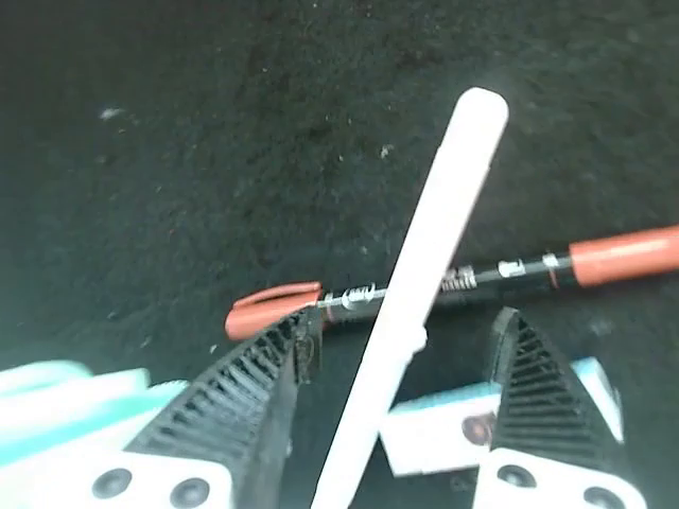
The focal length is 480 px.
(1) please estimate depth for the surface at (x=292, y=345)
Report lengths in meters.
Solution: 0.118 meters
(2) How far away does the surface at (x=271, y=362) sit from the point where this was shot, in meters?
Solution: 0.107 meters
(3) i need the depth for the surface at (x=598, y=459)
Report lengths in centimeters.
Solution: 8.3 centimeters
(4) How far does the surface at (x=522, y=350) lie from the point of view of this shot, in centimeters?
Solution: 11.3 centimeters
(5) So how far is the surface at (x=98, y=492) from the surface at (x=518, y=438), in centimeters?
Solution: 7.0 centimeters
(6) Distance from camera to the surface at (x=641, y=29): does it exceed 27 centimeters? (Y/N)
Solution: N
